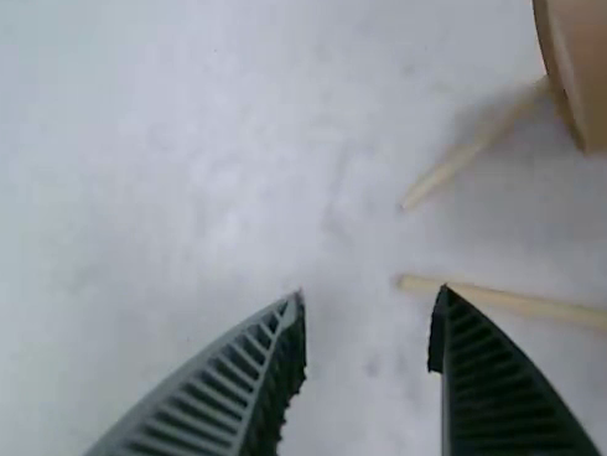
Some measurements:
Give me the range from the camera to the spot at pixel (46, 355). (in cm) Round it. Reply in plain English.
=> In camera coordinates, the spot at pixel (46, 355) has a depth of 19 cm.
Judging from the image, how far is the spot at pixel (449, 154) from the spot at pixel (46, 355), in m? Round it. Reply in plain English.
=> The direct distance between the spot at pixel (449, 154) and the spot at pixel (46, 355) works out to 0.14 m.
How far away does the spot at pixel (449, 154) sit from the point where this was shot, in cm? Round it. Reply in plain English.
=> The spot at pixel (449, 154) lies at roughly 17 cm from the camera.
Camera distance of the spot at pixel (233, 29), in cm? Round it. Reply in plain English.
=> The spot at pixel (233, 29) is at a depth of 20 cm.
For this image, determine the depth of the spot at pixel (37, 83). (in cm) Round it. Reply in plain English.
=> From where the picture was taken, the spot at pixel (37, 83) is about 22 cm away.
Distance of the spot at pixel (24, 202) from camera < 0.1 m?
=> No.
